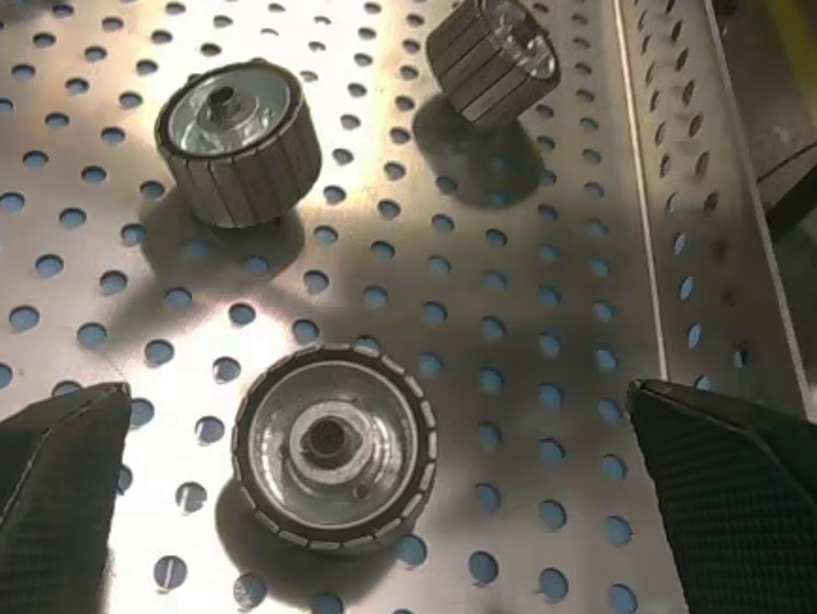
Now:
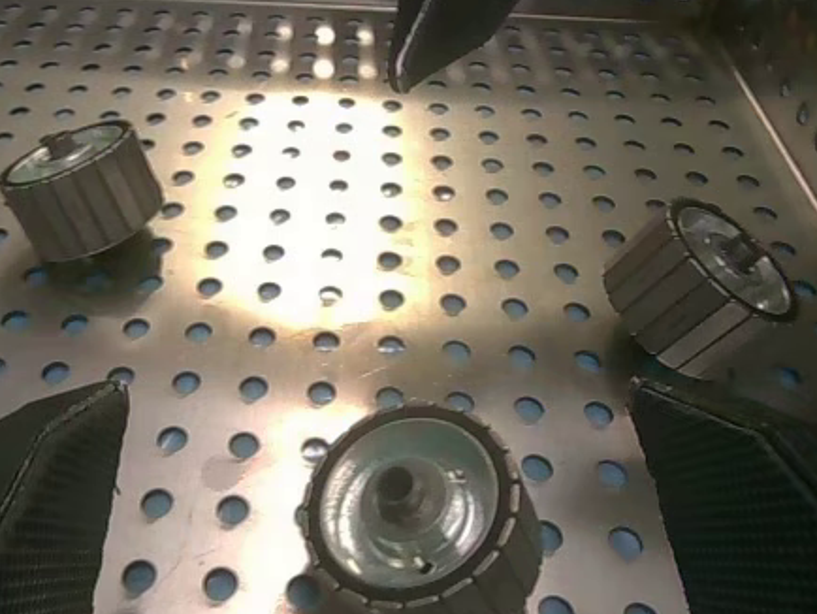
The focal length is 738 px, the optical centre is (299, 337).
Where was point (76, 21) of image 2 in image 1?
out of view
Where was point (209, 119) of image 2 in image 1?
out of view
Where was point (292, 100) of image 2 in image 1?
out of view
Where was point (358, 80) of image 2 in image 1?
out of view
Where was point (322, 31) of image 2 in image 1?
out of view
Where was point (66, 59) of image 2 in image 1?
out of view
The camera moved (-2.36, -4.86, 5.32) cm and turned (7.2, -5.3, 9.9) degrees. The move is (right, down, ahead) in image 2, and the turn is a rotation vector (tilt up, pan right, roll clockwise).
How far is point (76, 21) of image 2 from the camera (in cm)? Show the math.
Match in image 1: out of view, so can't triangulate
Depth by eye: about 28.9 cm
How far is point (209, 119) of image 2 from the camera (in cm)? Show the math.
Match in image 1: out of view, so can't triangulate
Depth by eye: about 23.9 cm
